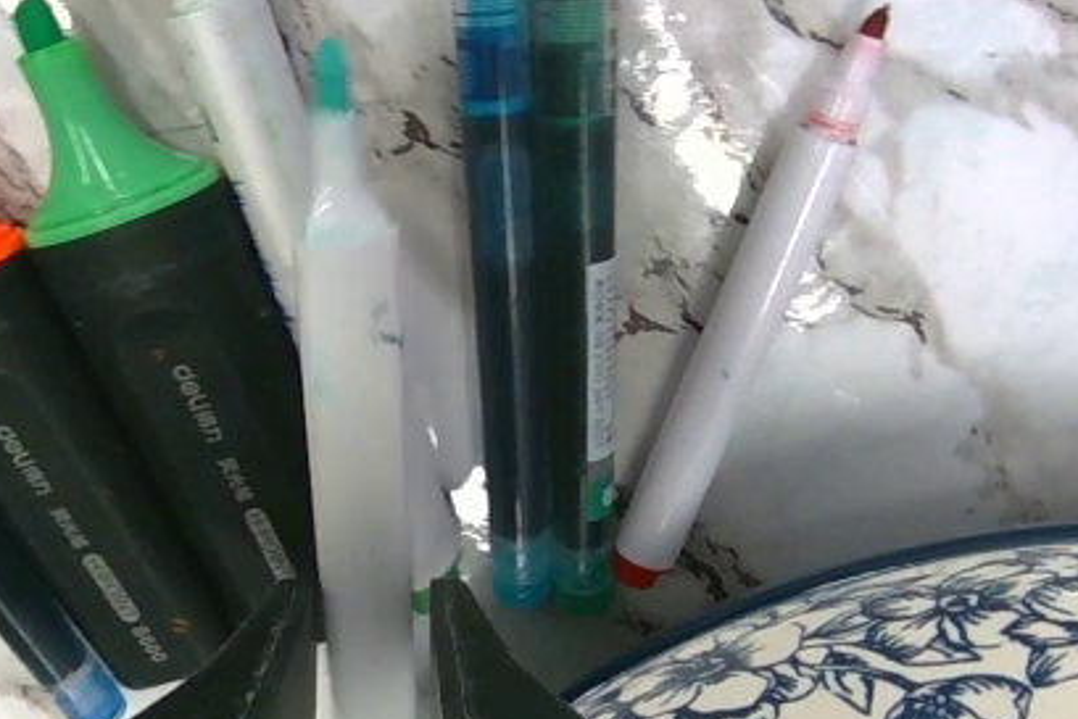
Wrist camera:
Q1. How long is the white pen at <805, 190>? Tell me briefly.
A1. Somewhere around 8.5 centimeters.

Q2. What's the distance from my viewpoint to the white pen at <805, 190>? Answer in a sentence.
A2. The depth is 13.1 centimeters.

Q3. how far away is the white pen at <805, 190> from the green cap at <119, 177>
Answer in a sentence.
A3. It's about 8.6 centimeters.

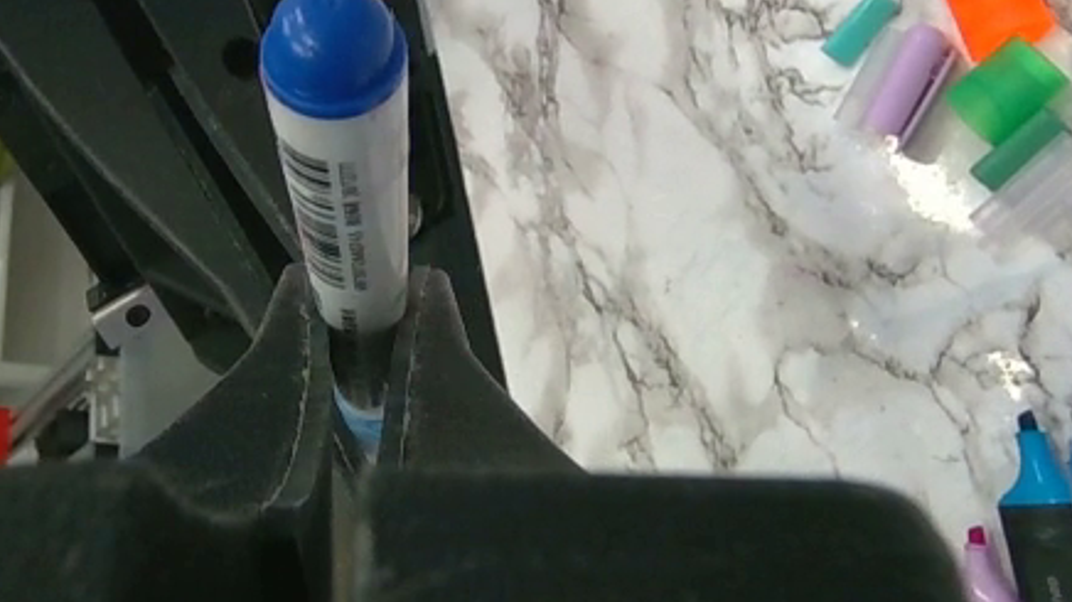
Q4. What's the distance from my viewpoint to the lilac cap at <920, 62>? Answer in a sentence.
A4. The depth is 33.4 centimeters.

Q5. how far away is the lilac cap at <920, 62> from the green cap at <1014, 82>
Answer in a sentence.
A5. It's about 3.1 centimeters.

